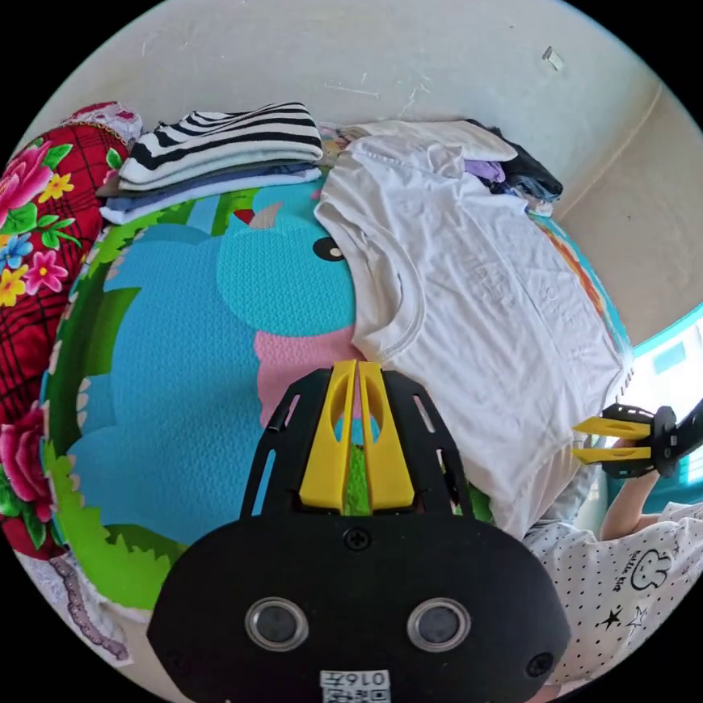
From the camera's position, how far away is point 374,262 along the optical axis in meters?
0.27

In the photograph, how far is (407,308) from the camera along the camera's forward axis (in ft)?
0.82

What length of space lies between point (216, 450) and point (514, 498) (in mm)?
303

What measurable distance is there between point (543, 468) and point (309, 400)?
300 mm

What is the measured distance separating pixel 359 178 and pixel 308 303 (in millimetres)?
282

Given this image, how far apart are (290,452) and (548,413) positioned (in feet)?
1.08

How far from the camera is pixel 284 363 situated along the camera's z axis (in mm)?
206

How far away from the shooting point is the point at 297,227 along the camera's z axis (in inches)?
11.33

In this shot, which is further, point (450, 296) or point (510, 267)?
point (510, 267)

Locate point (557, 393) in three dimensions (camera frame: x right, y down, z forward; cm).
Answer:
(29.9, 5.9, 24.5)

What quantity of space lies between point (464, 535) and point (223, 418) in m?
0.19

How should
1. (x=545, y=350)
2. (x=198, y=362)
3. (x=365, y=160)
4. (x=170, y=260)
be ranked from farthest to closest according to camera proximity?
(x=365, y=160) > (x=545, y=350) > (x=170, y=260) > (x=198, y=362)

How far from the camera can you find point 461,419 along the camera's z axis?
206 millimetres

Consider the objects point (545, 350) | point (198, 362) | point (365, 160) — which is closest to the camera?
point (198, 362)

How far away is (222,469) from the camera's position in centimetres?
15.5

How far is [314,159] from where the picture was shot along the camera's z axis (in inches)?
11.34

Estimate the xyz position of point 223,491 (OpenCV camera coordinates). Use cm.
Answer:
(-10.6, 11.2, 14.8)

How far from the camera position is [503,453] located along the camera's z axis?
200 millimetres

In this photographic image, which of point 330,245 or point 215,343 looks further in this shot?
point 330,245

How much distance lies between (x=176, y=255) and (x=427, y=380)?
34.0 centimetres

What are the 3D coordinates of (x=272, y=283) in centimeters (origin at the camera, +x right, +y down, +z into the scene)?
(-8.8, -7.6, 24.0)

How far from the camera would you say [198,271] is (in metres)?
0.23

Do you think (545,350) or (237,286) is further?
(545,350)
